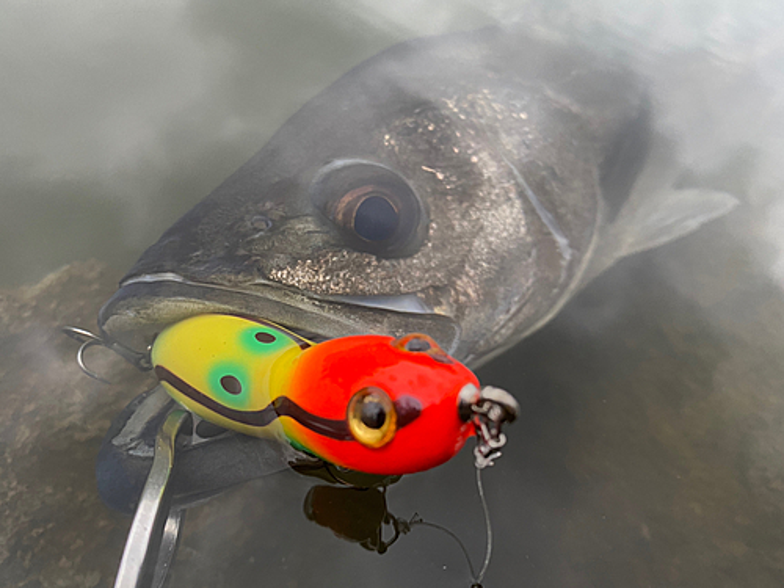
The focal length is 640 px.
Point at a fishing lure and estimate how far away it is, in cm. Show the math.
Position in the image: (330, 392)
Edge pixels: (151, 355), (511, 417)
Span in pixels = √((511 − 151)² + (417 − 355)²) = 365 px
True span ≈ 6.2 cm
Distance = focal length × true span / span in pixels = 640 × 6.2 / 365 = 10.9 cm
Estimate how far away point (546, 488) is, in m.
0.14
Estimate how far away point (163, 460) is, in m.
0.13
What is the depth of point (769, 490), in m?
0.14
